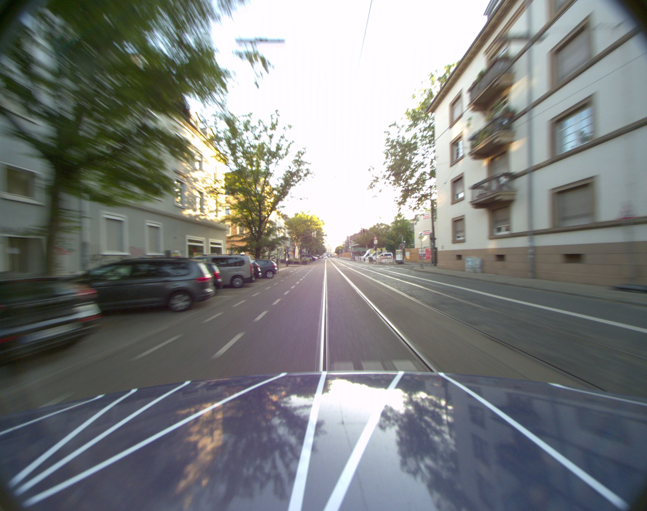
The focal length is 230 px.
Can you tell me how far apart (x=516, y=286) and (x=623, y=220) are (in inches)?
157

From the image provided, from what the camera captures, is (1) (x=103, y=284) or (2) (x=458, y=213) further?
(2) (x=458, y=213)

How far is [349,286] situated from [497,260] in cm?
963

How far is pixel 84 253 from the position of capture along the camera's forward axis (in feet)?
32.6

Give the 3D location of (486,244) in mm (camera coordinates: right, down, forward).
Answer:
(10586, -888, 14859)

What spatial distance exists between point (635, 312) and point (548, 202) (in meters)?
6.58

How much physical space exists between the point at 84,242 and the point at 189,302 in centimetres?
728

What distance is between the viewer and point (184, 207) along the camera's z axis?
17.1 m

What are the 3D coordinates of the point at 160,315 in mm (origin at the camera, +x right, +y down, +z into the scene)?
(-5095, 1770, 7063)

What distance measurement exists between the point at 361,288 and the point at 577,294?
7.84 meters

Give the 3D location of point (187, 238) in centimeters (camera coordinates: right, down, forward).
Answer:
(-1052, -150, 1741)

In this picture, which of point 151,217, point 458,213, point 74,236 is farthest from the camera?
point 458,213

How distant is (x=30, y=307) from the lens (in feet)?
11.1

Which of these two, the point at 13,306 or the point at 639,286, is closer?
the point at 13,306

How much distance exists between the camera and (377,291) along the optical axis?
10240mm

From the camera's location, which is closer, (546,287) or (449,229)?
(546,287)

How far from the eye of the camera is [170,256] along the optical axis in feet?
49.3

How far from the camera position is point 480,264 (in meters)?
15.2

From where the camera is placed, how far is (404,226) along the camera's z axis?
6814cm

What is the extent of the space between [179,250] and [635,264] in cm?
2281

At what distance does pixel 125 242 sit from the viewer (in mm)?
12040

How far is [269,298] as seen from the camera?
9499 millimetres

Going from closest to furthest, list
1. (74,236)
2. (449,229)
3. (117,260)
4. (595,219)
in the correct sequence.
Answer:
(74,236) → (595,219) → (117,260) → (449,229)
